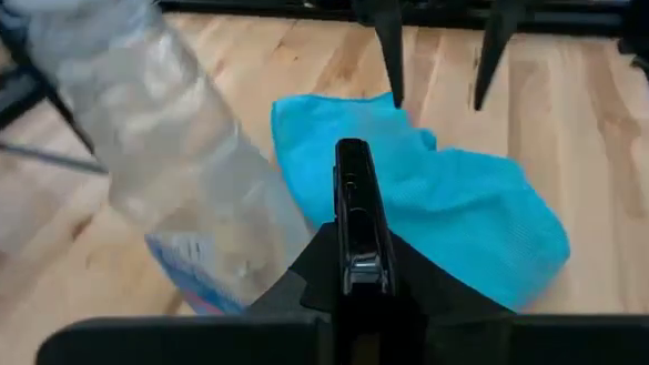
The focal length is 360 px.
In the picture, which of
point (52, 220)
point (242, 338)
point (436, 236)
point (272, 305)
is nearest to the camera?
point (242, 338)

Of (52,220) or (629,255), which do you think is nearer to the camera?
(629,255)

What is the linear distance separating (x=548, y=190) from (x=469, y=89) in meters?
0.16

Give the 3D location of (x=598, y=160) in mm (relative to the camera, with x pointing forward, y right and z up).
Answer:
(334, 258, 21)

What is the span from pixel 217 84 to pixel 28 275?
298mm

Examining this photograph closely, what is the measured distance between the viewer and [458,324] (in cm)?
4.8

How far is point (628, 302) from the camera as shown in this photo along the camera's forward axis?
0.807 ft

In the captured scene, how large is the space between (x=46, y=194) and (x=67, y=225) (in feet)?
0.21

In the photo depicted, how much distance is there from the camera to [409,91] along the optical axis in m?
0.43

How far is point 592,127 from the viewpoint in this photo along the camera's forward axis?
1.192ft

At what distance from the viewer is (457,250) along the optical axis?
0.756 ft

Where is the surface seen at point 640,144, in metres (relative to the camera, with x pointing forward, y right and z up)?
(0.340, 0.303, 0.036)

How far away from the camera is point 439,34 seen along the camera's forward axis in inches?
20.54

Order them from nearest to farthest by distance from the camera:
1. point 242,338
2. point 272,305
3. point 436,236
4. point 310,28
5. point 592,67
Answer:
point 242,338
point 272,305
point 436,236
point 592,67
point 310,28

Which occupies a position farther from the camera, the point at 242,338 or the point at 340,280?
the point at 340,280

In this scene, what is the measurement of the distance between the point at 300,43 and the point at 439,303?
53.6 centimetres

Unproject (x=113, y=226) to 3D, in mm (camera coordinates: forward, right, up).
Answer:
(334, -197, -41)

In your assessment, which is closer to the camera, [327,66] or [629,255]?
[629,255]

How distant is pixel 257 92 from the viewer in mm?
463

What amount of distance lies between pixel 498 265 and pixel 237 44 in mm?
490

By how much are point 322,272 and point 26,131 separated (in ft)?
1.78

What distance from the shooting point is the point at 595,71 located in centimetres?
42.4

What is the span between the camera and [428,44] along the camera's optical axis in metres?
0.51
